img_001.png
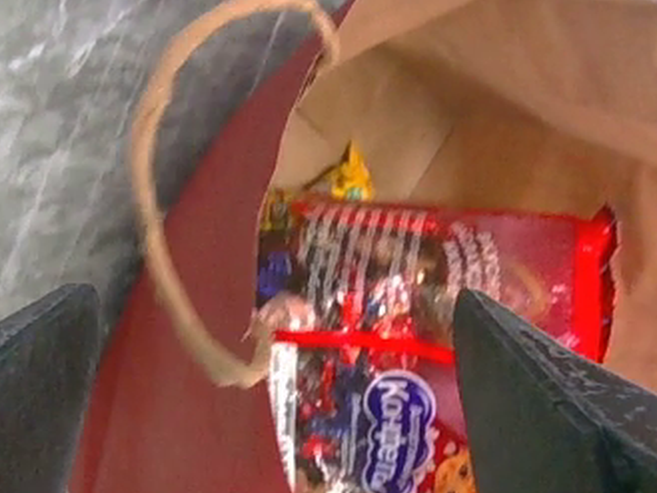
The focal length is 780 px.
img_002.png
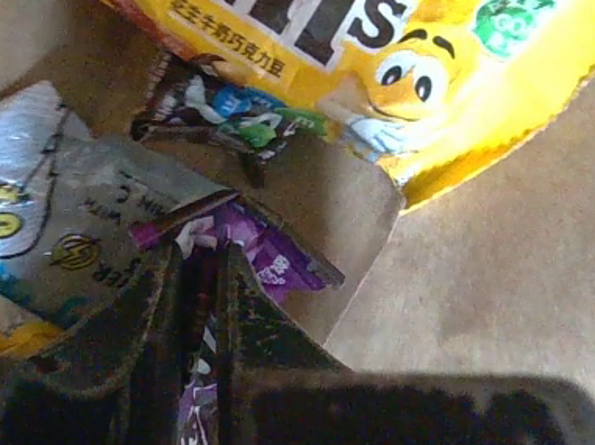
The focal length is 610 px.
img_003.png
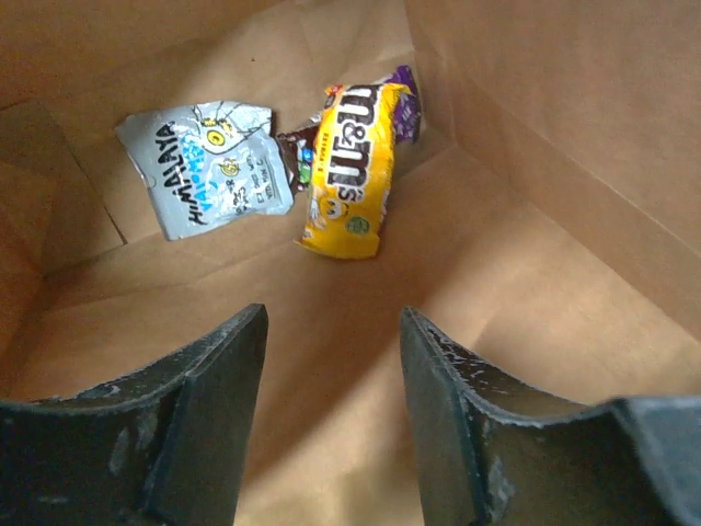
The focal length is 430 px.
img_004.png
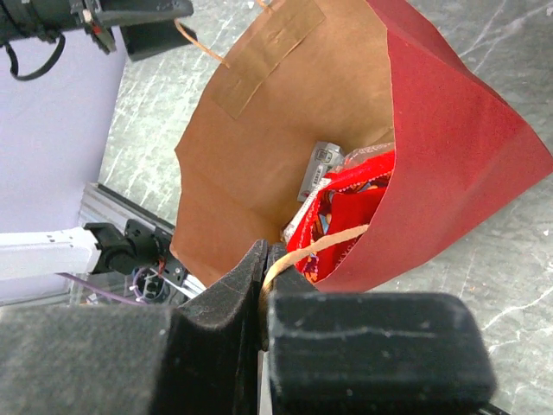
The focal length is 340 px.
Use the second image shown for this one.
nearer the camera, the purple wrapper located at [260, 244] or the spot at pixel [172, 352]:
the spot at pixel [172, 352]
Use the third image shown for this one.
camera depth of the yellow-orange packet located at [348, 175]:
276 mm
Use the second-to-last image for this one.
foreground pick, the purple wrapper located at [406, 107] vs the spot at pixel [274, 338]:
the spot at pixel [274, 338]
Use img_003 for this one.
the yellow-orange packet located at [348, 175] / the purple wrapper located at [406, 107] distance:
69 mm
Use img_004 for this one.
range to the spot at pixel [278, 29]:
336 mm
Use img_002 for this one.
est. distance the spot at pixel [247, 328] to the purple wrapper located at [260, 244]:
57 mm
